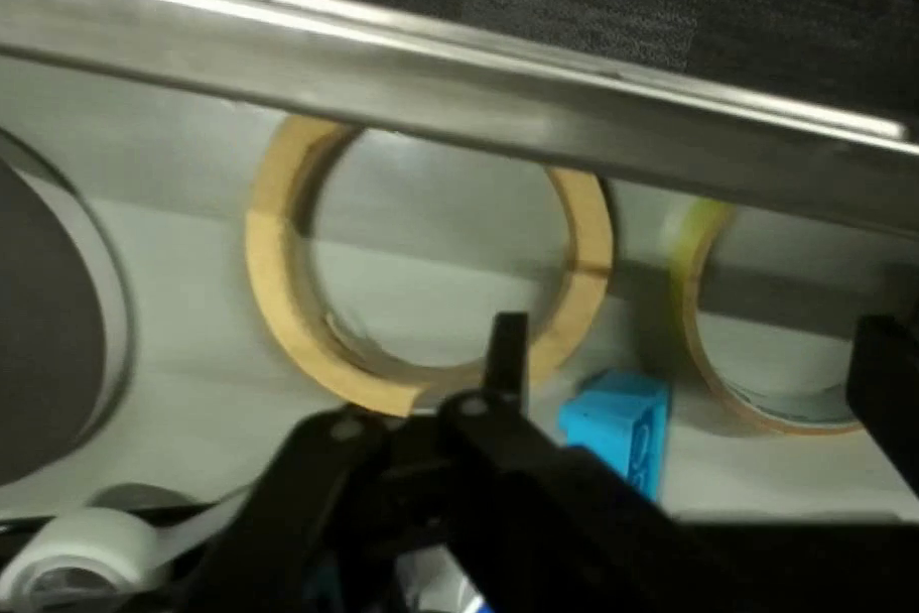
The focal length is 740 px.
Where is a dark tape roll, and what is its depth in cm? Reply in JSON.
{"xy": [10, 400], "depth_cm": 23.5}
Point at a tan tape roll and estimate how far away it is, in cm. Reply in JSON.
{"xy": [382, 383], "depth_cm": 23.7}
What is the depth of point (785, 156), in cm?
17.8
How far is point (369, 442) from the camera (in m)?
0.109
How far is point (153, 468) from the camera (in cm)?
25.3
